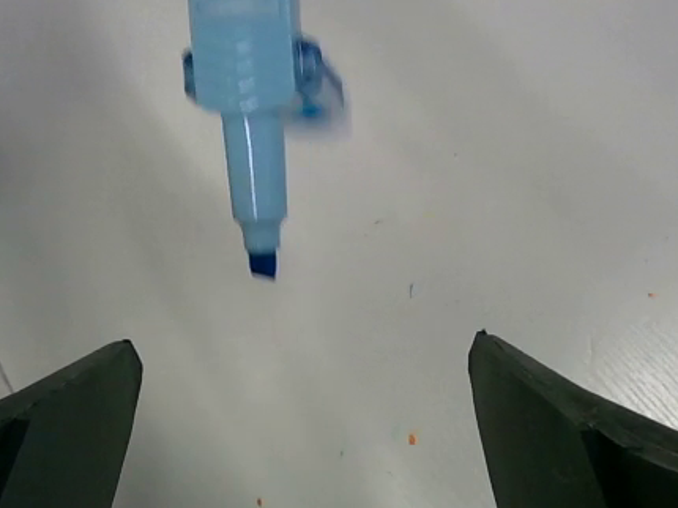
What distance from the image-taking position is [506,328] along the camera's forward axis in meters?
0.264

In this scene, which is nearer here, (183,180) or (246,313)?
(246,313)

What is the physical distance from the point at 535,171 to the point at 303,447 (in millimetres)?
160

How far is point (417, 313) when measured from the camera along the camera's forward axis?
10.74 inches

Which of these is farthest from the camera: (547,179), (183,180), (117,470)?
(183,180)

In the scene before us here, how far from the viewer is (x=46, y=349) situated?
0.298 metres

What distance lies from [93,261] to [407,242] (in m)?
0.157

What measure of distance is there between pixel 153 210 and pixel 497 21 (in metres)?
0.197

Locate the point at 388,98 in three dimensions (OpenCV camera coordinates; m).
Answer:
(0.024, -0.077, 0.312)

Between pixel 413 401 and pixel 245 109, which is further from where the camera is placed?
pixel 413 401

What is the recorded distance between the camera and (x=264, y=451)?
26.4 cm

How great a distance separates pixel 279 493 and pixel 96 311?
0.411ft

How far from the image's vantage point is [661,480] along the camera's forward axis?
68 mm

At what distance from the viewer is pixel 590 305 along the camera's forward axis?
262mm

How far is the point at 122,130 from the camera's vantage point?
13.15 inches

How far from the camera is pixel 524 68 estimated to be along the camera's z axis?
304mm

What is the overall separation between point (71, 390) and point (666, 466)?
9.5cm

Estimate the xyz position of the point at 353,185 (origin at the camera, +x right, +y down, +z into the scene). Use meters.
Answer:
(0.007, -0.033, 0.299)

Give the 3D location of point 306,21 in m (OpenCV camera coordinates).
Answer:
(-0.018, -0.124, 0.336)

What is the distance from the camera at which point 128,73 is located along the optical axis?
1.138ft

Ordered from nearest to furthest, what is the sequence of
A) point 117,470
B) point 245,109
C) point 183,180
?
point 245,109 → point 117,470 → point 183,180

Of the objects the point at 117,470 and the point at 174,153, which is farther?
the point at 174,153

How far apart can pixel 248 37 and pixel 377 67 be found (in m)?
0.218
